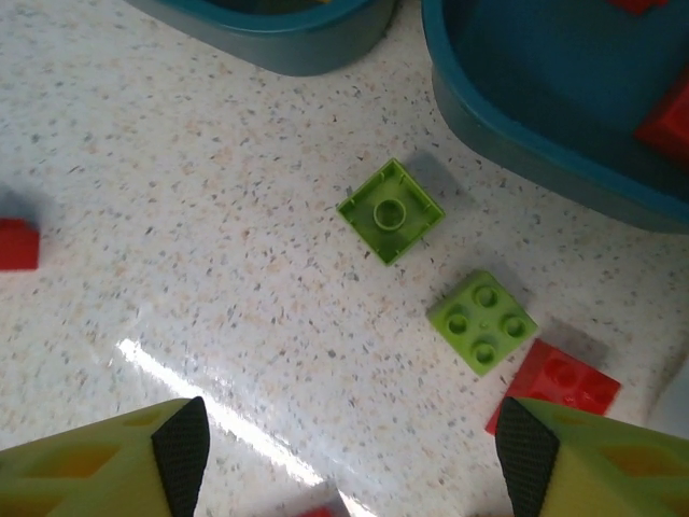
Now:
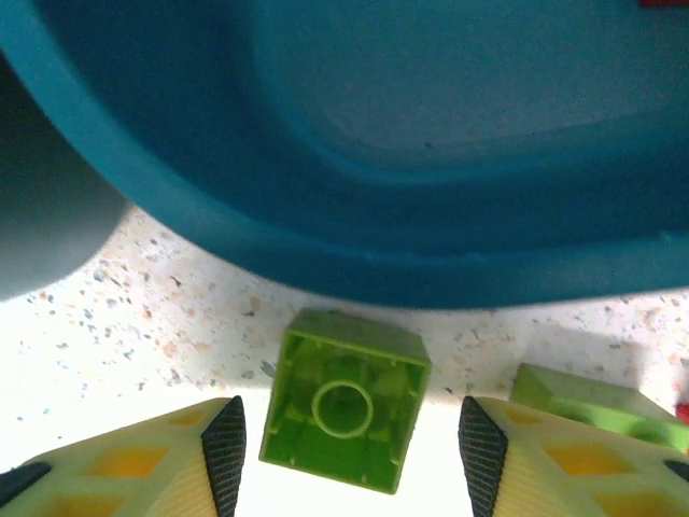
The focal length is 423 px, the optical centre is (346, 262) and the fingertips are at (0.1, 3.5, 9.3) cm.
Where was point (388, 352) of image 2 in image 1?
[431, 198]
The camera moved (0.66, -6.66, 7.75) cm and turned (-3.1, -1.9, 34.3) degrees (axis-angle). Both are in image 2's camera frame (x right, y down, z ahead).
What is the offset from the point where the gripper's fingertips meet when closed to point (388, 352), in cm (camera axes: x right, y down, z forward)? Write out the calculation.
In image 1: (431, 198)
Lens distortion: small
Corrected for the turn = (431, 198) rotated by (3.1, 1.9, -34.3) degrees = (387, 134)
Parallax in y = 134 − 352 = -218 px
Pixels from centre = 134 − 262 = -128 px
Depth = (focal length × move down − pixels from centre × move ahead) ÷ parallax = (423 × (-6.66) − (-128) × 7.75) ÷ (-218) = (-2817.18 − (-992)) ÷ (-218) = -1825.18 ÷ (-218) = 8.4 cm
Right of the camera = (x − centre x) × depth ÷ focal length = (388 − 346) × 8.4 ÷ 423 = 0.8 cm
Down from the camera = (y − centre y) × depth ÷ focal length = (352 − 262) × 8.4 ÷ 423 = 1.8 cm
Offset = (right, down, depth) − fingertips = (0.8, 1.8, 8.4) − (0.1, 3.5, 9.3) = (0.7, -1.7, -0.9) cm
Would the fingertips close on that exact spot? no
